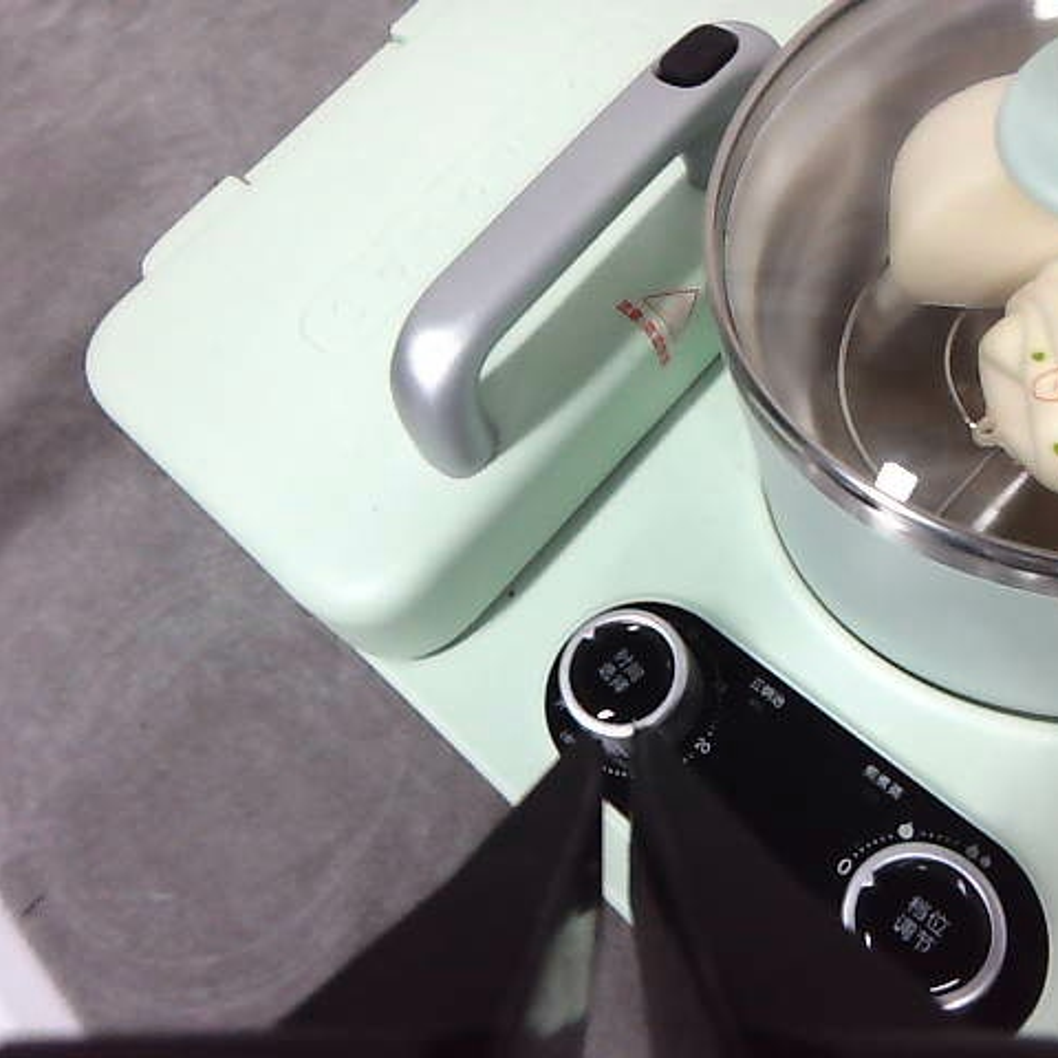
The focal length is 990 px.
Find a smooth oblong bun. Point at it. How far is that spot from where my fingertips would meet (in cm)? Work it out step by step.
Where the fingertips would meet: at (620, 764), depth ~ 12.3 cm
Smooth oblong bun: at (970, 199), depth ~ 21.8 cm
Forward = object depth - fingertip depth = 21.8 - 12.3 = 9.5 cm
Right of the fingertips ~ 7.7 cm
Down from the fingertips ~ -10.1 cm
Distance = sqrt(forward**2 + right**2 + down**2) = sqrt(9.5**2 + 7.7**2 + (-10.1)**2) = 15.9 cm
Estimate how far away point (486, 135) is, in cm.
31.5
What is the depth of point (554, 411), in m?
0.26
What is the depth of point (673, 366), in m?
0.28
